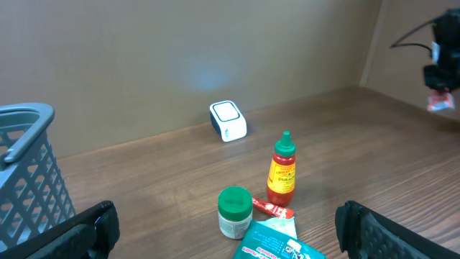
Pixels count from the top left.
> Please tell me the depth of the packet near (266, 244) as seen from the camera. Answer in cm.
approx. 39.4 centimeters
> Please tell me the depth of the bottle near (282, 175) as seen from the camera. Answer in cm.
approx. 47.1 centimeters
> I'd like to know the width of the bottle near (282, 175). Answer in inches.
approx. 2.0 inches
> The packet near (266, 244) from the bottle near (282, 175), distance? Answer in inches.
approx. 5.3 inches
